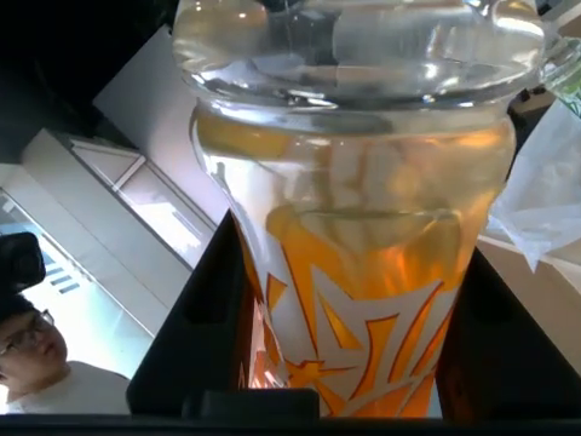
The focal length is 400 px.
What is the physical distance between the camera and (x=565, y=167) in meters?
0.530

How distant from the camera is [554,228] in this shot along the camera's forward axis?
0.430 m

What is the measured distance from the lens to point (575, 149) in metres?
0.528

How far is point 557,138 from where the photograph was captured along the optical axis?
20.76 inches
